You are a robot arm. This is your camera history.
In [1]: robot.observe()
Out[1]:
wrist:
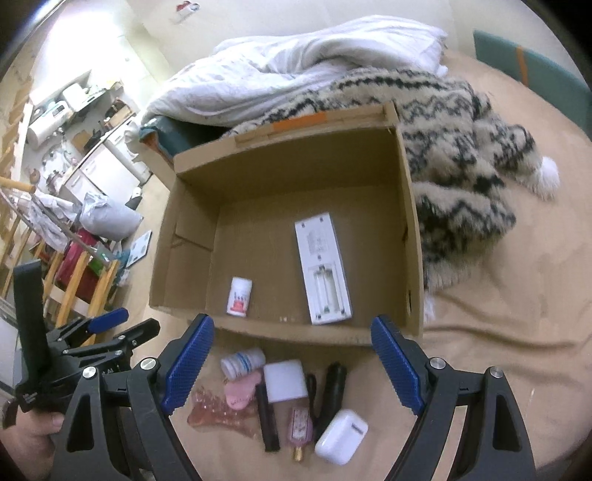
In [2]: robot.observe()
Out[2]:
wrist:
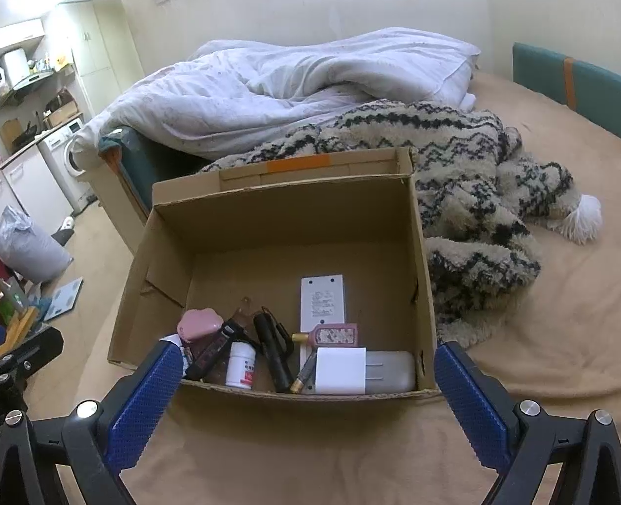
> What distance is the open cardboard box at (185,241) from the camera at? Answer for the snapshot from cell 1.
Around 29.3 centimeters
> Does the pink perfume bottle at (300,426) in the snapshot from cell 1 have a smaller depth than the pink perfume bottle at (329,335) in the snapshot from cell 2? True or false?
True
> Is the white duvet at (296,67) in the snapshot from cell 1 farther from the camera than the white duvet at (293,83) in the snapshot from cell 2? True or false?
False
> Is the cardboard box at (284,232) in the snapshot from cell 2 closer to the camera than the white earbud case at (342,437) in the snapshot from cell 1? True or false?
False
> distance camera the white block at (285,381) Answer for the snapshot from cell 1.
Around 20.9 centimeters
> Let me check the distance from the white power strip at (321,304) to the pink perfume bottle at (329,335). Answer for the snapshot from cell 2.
Around 4.1 centimeters
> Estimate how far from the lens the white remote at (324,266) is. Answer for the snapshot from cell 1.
Around 25.0 centimeters
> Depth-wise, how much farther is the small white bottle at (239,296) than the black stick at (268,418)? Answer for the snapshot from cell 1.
Around 8.1 centimeters
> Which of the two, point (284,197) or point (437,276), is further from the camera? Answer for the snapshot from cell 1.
Point (284,197)
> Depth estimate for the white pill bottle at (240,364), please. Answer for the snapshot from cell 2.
Around 28.4 centimeters
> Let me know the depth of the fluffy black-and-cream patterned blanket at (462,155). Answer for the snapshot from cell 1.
Around 19.5 centimeters
